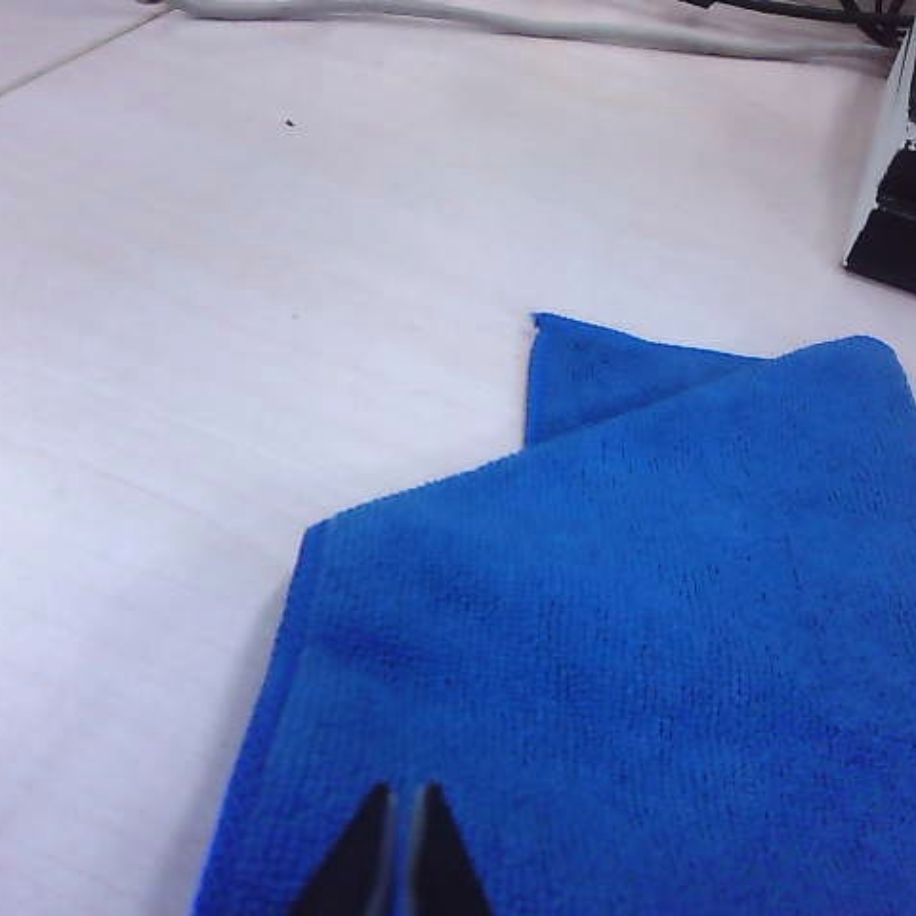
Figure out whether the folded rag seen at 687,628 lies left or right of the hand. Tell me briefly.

The folded rag seen at 687,628 is positioned to the gripper's right.

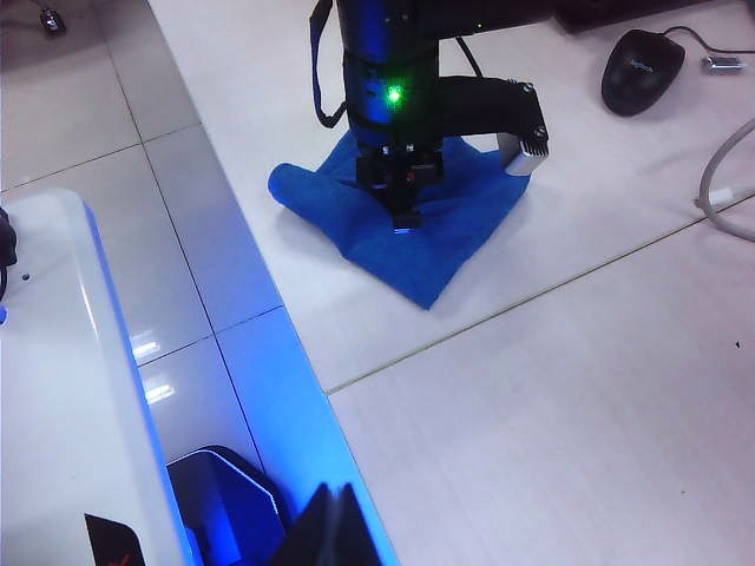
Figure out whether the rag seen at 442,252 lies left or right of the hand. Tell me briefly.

The rag seen at 442,252 is positioned to the gripper's right.

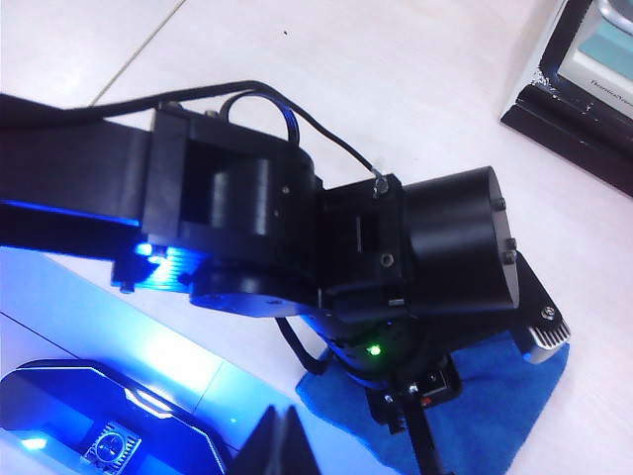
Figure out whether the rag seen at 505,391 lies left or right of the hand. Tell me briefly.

The rag seen at 505,391 is positioned to the gripper's right.

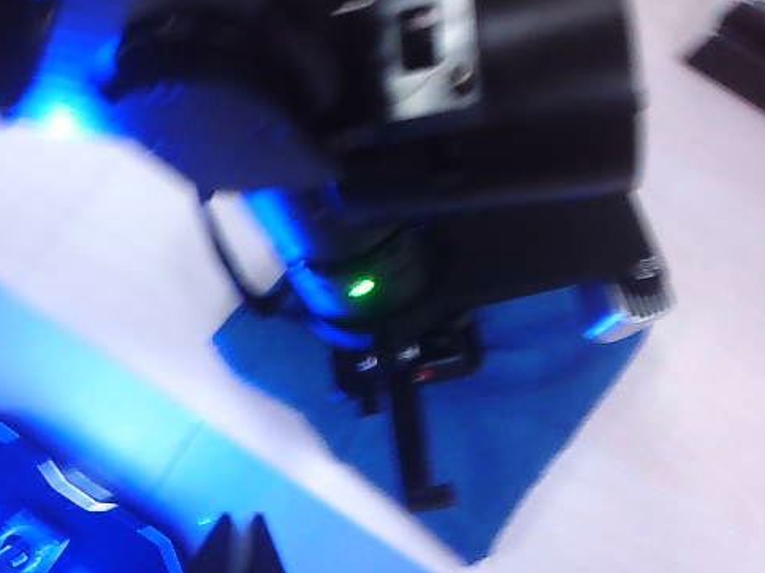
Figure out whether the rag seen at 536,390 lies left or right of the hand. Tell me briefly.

The rag seen at 536,390 is positioned to the gripper's right.

